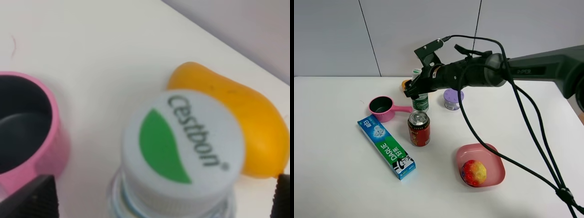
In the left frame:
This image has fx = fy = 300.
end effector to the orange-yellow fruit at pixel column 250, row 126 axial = 11.1 centimeters
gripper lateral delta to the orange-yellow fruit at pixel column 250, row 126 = Right by 6.9 centimeters
